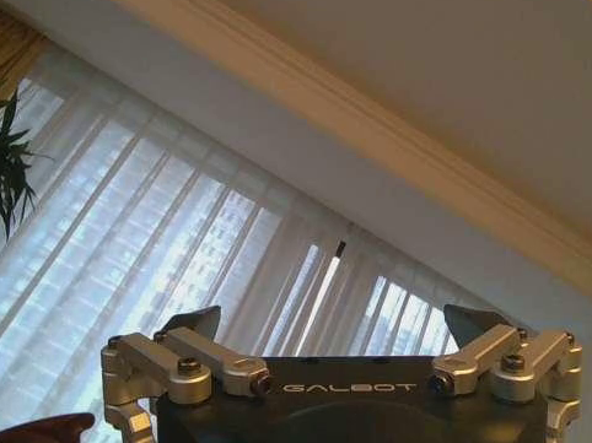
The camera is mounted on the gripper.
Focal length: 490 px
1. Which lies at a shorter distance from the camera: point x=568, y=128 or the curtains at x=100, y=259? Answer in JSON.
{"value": "point x=568, y=128"}
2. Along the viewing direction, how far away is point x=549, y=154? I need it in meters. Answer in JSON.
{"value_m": 1.83}
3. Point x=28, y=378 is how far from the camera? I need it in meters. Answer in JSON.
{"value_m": 2.23}
